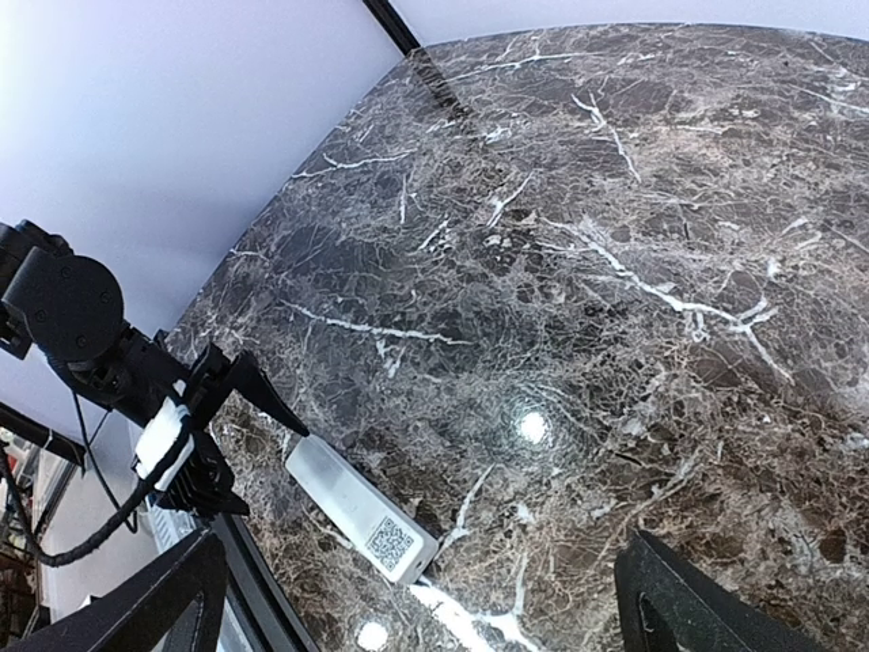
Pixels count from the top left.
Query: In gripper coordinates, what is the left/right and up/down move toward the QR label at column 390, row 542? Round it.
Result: 1 inch left; 6 inches down.
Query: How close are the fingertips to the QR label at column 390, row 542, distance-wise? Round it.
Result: 7 inches.
